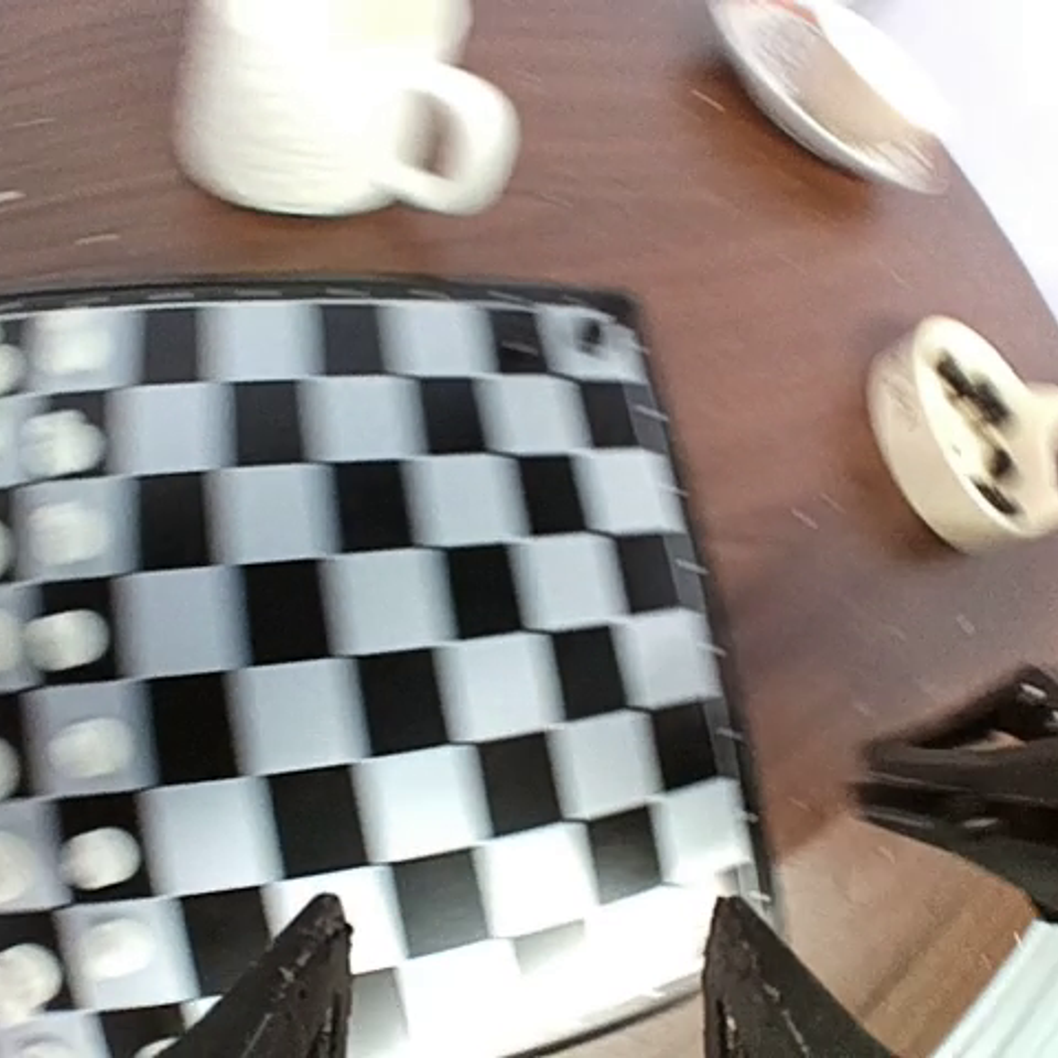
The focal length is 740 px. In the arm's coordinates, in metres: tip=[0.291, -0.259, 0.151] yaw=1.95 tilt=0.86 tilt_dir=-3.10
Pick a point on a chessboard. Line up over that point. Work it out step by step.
Chessboard: at (309, 596)
Where the gripper would land: (377, 874)
Gap right in the image ≈ -0.025 m
Gap up in the image ≈ 0.082 m
Image right, in the arm's axes = (cos(yaw), sin(yaw)) = (cos(1.95), sin(1.95)) = (-0.370, 0.929)
Image up, in the arm's axes = (-sin(yaw), cos(yaw)) = (-0.929, -0.370)
Move = gap right · image right + gap up · image up = -0.025 · (-0.370, 0.929) + 0.082 · (-0.929, -0.370) = (-0.067, -0.054) m
Goal = tip + move = (0.291, -0.259) + (-0.067, -0.054) = (0.224, -0.313) m
Distance to move = √((-0.067)² + (-0.054)²) = 0.086 m
Lined up before the move (within 0.02 m)? 0.086 ≥ 0.02, so no
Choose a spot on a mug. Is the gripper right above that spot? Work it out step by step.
Mug: at (309, 98)
Where the gripper would land: (377, 874)
Gap right in the image ≈ -0.056 m
Gap up in the image ≈ 0.242 m
Image right, in the arm's axes = (cos(yaw), sin(yaw)) = (cos(1.95), sin(1.95)) = (-0.370, 0.929)
Image up, in the arm's axes = (-sin(yaw), cos(yaw)) = (-0.929, -0.370)
Move = gap right · image right + gap up · image up = -0.056 · (-0.370, 0.929) + 0.242 · (-0.929, -0.370) = (-0.204, -0.142) m
Goal = tip + move = (0.291, -0.259) + (-0.204, -0.142) = (0.087, -0.401) m
Distance to move = √((-0.204)² + (-0.142)²) = 0.249 m
Lined up (within 0.02 m)? 0.249 ≥ 0.02, so no
